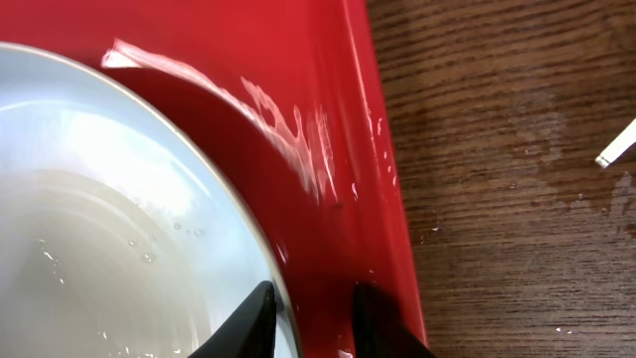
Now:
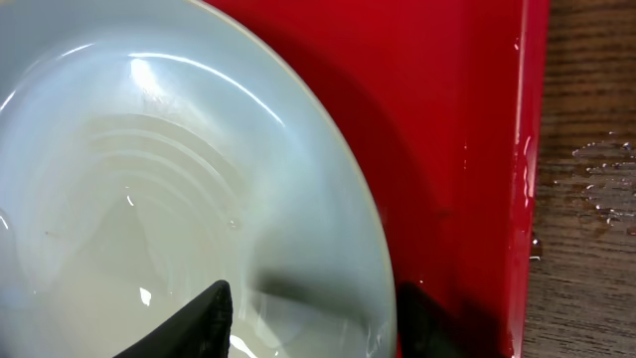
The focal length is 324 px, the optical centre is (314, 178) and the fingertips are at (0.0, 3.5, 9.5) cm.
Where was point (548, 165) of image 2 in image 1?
[422, 140]
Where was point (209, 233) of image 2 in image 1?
[128, 271]
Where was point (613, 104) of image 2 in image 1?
[463, 73]
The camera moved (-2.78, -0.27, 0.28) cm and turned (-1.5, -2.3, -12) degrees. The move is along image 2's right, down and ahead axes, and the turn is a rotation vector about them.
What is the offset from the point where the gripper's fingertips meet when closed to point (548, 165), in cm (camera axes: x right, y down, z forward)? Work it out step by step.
In image 1: (422, 140)
Lens distortion: small
Corrected for the turn = (422, 140) rotated by (1.5, 2.3, 12) degrees = (443, 156)
Parallax in x = 443 - 548 = -105 px
Pixels from centre = 443 - 314 = 129 px
Depth = (focal length * move right - pixels from centre * move ahead) / parallax = (324 * (-2.78) - 129 * 0.28) / (-105) = (-900.72 - 36.12) / (-105) = -936.84 / (-105) = 8.9 cm
Right of the camera = (x - centre x) * depth / focal length = (548 - 314) * 8.9 / 324 = 6.4 cm
Down from the camera = (y - centre y) * depth / focal length = (165 - 178) * 8.9 / 324 = -0.4 cm
From the fingertips = (right, down, depth) - fingertips = (6.4, -0.4, 8.9) - (0.0, 3.5, 9.5) = (6.4, -3.9, -0.6) cm
Would the fingertips close on that exact spot? no
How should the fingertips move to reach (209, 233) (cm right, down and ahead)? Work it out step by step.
In image 1: (128, 271)
Lens distortion: small
Corrected for the turn = (128, 271) rotated by (1.5, 2.3, 12) degrees = (132, 222)
Parallax in x = 132 - 209 = -77 px
Pixels from centre = 132 - 314 = -182 px
Depth = (focal length * move right - pixels from centre * move ahead) / parallax = (324 * (-2.78) - (-182) * 0.28) / (-77) = (-900.72 - (-50.96)) / (-77) = -849.76 / (-77) = 11.0 cm
Right of the camera = (x - centre x) * depth / focal length = (209 - 314) * 11.0 / 324 = -3.6 cm
Down from the camera = (y - centre y) * depth / focal length = (233 - 178) * 11.0 / 324 = 1.9 cm
From the fingertips = (right, down, depth) - fingertips = (-3.6, 1.9, 11.0) - (0.0, 3.5, 9.5) = (-3.6, -1.6, 1.5) cm
Would the fingertips close on that exact spot? no
